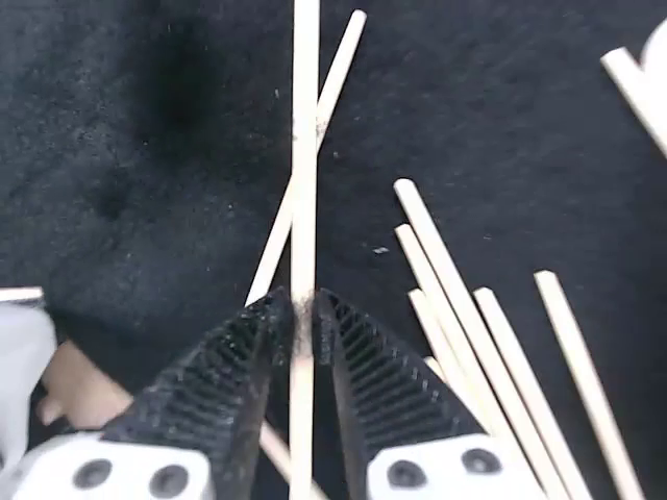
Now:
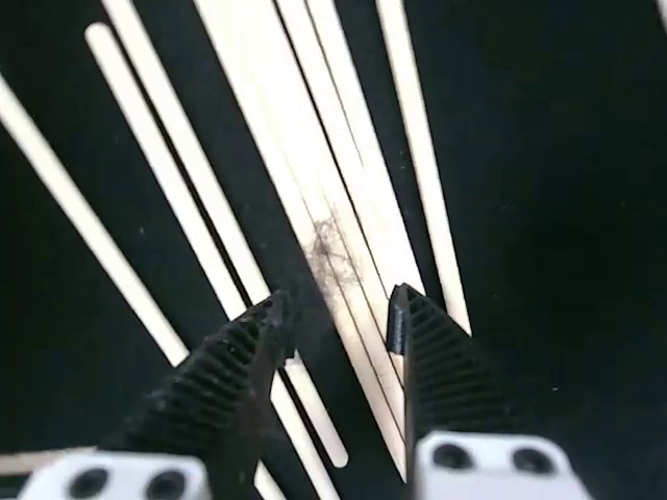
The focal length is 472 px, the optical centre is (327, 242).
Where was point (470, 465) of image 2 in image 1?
on the gripper
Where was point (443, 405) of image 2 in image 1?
on the gripper
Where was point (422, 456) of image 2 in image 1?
on the gripper
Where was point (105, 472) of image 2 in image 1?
on the gripper
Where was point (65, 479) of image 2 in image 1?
on the gripper
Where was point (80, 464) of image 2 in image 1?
on the gripper
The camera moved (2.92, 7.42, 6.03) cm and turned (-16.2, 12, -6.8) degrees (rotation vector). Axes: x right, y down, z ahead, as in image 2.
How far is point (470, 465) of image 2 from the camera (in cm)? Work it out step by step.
Match in image 1: it moves with the camera, so can't triangulate
Estimated depth ≈ 7.4 cm
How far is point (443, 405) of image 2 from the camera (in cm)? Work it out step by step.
Match in image 1: it moves with the camera, so can't triangulate
Estimated depth ≈ 8.9 cm
